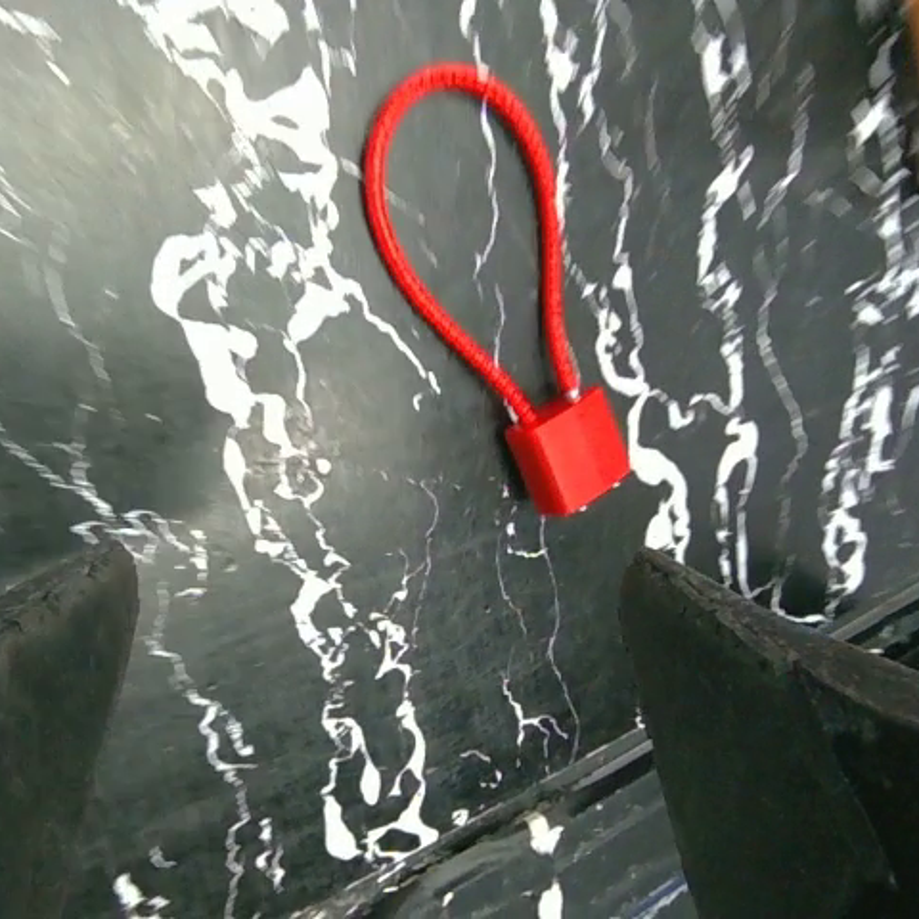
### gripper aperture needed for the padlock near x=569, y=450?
Approximately 3.5 cm.

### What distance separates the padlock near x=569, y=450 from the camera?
Approximately 26.0 cm.

